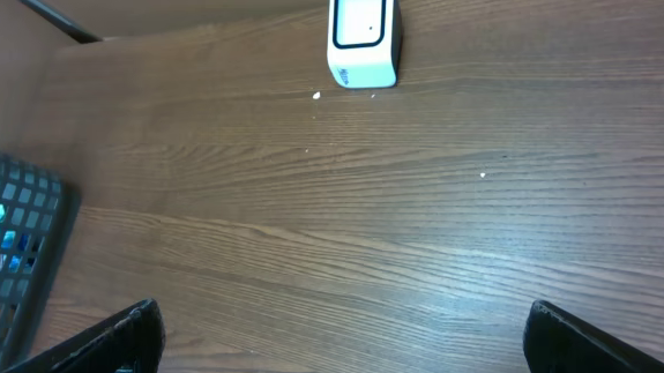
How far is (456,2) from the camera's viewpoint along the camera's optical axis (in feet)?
1.708

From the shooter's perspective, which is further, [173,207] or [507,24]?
[173,207]

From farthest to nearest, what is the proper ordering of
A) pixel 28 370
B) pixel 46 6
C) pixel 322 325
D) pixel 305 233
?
pixel 46 6, pixel 305 233, pixel 322 325, pixel 28 370

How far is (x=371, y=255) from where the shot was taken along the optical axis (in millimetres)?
459

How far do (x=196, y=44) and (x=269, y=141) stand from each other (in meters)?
0.300

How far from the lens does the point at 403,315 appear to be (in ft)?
1.388

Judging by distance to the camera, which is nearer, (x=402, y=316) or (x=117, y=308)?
(x=402, y=316)

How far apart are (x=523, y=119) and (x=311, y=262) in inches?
12.39

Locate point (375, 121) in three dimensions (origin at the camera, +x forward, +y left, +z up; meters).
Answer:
(0.514, -0.061, 0.089)

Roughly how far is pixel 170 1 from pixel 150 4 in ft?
0.180

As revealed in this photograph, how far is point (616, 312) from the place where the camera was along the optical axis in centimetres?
34.7

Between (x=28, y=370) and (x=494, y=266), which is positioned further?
(x=494, y=266)

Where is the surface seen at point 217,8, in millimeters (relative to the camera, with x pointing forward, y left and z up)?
(703, 214, 334)

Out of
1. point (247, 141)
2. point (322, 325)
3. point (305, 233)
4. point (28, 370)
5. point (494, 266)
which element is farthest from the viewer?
point (247, 141)

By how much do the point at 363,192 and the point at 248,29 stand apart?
39.5 centimetres

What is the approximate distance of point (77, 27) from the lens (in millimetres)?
904

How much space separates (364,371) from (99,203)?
56.0 centimetres

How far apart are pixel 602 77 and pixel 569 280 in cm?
23.3

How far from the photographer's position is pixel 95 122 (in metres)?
0.775

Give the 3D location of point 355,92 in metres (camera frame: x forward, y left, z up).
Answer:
(0.543, -0.034, 0.136)

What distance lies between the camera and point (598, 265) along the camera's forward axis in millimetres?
364

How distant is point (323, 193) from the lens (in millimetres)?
512

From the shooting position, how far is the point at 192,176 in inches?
24.39
